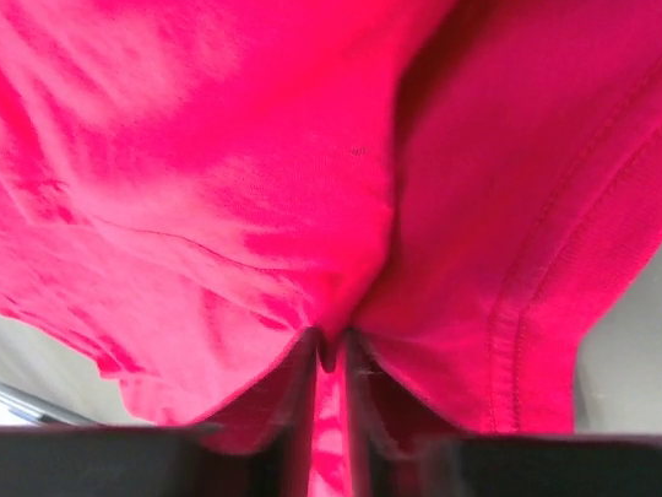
Along the viewing direction, how far away is pixel <245, 344>? Answer: 21.4 centimetres
Report the depth value at pixel <256, 356>. Answer: 21.6 centimetres
Estimate the camera's range to pixel <374, 414>. Answer: 8.0 centimetres
Camera-to-pixel <358, 199> range? Answer: 12.2 centimetres
